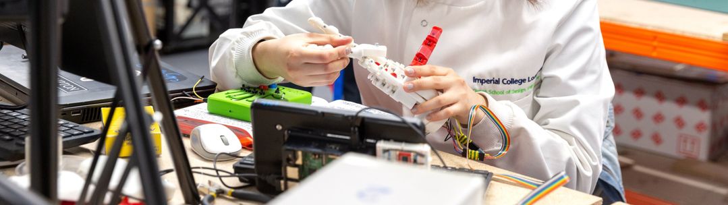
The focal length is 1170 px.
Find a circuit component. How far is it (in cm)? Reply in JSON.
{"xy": [307, 158], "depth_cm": 124.1}
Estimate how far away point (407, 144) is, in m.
1.22
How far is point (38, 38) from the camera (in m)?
0.97
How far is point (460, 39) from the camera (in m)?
1.67
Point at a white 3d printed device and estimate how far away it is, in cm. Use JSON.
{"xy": [385, 73], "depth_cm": 144.5}
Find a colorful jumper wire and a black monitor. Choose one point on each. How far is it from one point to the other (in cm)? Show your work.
Colorful jumper wire: pixel (468, 143), depth ≈ 148.2 cm
Black monitor: pixel (316, 137), depth ≈ 124.6 cm
Gap in the image plane ≈ 18.4 cm
Depth gap = 148.2 - 124.6 = 23.6 cm
Distance = sqrt(gap in the image plane^2 + depth gap^2) = sqrt(18.4^2 + 23.6^2) = 29.9 cm
